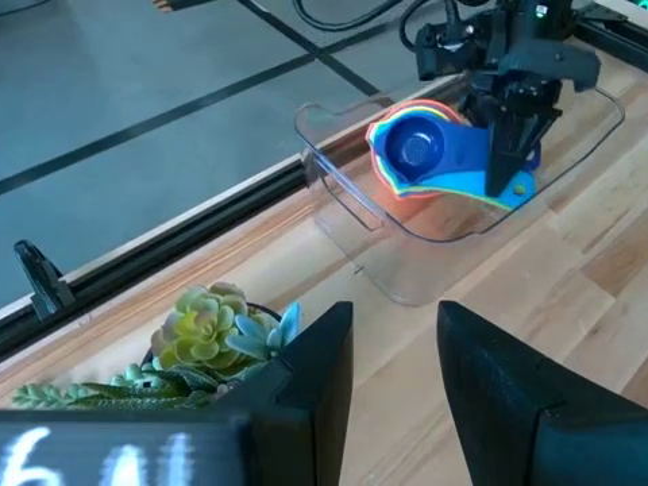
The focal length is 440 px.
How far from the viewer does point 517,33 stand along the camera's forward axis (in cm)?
31.6

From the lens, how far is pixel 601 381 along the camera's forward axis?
319mm

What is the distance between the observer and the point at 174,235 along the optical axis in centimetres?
39.2

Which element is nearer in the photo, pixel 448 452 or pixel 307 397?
pixel 307 397

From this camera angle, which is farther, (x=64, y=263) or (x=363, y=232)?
(x=64, y=263)

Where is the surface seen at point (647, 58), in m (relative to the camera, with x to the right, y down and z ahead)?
(0.456, -0.260, 0.577)

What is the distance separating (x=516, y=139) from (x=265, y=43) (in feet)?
7.22

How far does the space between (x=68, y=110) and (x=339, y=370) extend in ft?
7.33

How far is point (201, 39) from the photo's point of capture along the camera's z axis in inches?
90.07

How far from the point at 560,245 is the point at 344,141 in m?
0.24

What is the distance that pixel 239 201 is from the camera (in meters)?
0.41

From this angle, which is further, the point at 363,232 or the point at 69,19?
the point at 69,19

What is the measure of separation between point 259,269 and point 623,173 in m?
0.41

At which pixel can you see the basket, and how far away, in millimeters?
(574,142), 488 millimeters

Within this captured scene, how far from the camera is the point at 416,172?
0.38 meters

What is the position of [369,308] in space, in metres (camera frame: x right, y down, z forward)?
(0.038, 0.054, 0.360)

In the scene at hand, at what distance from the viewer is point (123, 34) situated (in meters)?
2.31

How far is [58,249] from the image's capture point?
4.911ft
